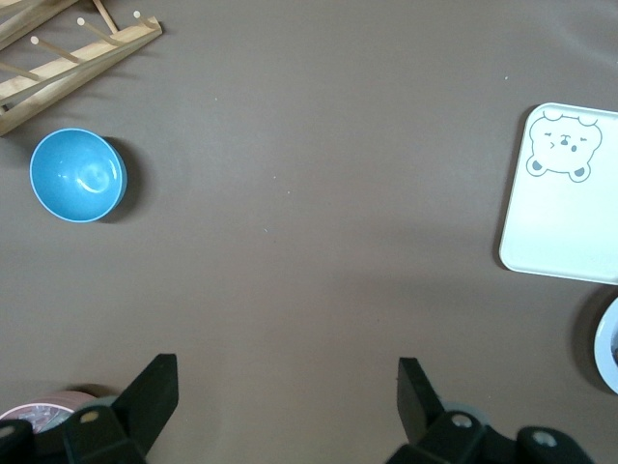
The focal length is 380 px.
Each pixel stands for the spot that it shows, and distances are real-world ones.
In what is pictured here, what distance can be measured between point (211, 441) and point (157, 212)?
0.407m

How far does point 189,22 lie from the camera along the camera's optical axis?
1.845 feet

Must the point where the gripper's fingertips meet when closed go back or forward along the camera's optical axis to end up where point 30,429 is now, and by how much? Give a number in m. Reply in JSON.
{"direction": "back", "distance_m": 0.064}

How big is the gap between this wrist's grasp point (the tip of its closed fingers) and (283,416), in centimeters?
54.3

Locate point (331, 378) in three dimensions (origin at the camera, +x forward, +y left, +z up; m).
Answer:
(0.637, -0.033, -0.242)

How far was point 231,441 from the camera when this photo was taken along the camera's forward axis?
0.651 meters

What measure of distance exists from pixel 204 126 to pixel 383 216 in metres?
0.316

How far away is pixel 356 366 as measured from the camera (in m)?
0.635

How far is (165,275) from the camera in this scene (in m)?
0.613

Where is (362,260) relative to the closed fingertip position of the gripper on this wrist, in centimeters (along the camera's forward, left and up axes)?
(44.7, -9.3, 2.3)

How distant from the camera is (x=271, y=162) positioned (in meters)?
0.590

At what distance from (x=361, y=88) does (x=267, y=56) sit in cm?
15.1

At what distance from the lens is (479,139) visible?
1.928ft

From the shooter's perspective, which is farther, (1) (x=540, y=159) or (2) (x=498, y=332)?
(2) (x=498, y=332)

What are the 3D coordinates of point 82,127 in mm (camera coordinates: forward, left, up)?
(582, 360, 171)

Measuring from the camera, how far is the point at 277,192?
596mm

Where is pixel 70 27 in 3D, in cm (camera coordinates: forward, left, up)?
(56.3, 36.7, 31.6)

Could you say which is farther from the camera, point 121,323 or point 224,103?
point 121,323

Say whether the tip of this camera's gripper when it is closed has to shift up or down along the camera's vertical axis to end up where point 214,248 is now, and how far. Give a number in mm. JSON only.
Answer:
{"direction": "up", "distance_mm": 42}

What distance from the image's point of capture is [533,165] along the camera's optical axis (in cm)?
59.0

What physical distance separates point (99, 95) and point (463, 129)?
568 mm

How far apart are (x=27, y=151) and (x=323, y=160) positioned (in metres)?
0.467

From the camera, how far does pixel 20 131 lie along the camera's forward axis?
0.582 m

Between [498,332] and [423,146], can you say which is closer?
[423,146]

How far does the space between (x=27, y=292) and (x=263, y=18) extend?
58.2 centimetres
